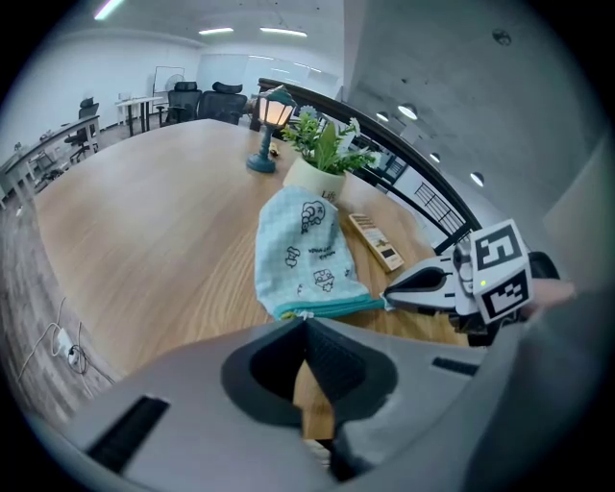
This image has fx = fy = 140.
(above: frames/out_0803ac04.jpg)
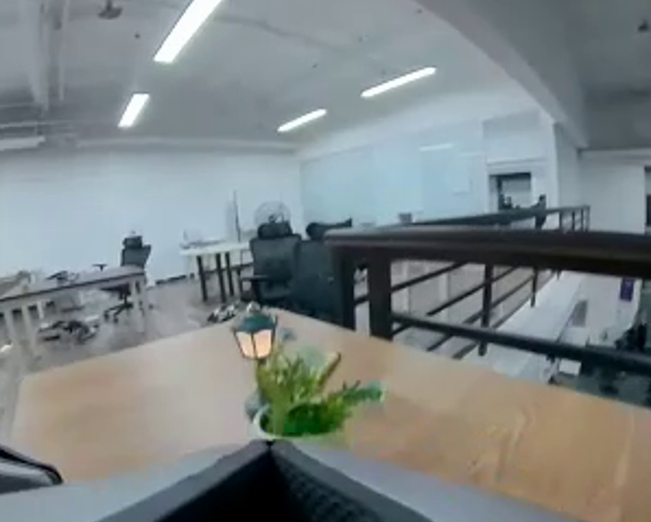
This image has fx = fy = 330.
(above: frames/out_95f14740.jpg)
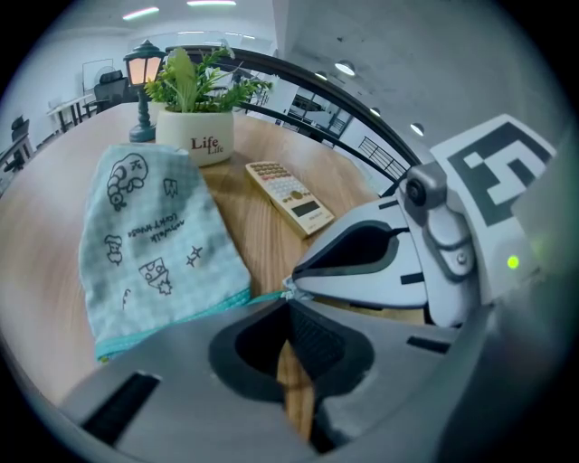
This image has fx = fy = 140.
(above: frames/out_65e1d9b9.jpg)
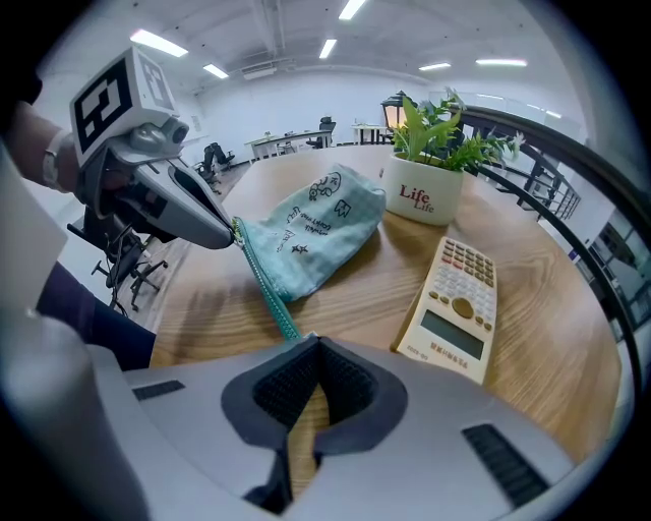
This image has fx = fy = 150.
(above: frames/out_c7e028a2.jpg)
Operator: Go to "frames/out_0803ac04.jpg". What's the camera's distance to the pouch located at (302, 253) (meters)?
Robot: 0.176 m
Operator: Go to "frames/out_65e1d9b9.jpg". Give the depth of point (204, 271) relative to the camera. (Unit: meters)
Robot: 0.089 m
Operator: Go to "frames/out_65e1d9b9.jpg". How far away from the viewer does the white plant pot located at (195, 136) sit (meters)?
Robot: 0.135 m
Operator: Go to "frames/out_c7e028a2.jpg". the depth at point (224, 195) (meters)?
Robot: 2.567 m
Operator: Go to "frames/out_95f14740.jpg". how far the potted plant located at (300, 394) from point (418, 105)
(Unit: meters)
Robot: 5.229 m
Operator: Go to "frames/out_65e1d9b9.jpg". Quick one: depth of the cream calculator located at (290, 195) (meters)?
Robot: 0.186 m
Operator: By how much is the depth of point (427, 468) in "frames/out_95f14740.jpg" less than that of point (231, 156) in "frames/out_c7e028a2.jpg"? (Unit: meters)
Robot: 3.296 m
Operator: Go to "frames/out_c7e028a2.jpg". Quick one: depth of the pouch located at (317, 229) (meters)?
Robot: 0.169 m
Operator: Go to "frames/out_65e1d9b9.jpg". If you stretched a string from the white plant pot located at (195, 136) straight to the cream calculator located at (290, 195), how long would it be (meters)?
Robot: 0.152 m
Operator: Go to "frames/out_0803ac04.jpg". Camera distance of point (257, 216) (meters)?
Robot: 0.212 m
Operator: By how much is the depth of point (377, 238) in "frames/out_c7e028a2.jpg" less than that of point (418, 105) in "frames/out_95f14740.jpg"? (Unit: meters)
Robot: 4.564 m
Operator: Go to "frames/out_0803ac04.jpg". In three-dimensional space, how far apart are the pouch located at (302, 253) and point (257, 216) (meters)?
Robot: 0.095 m
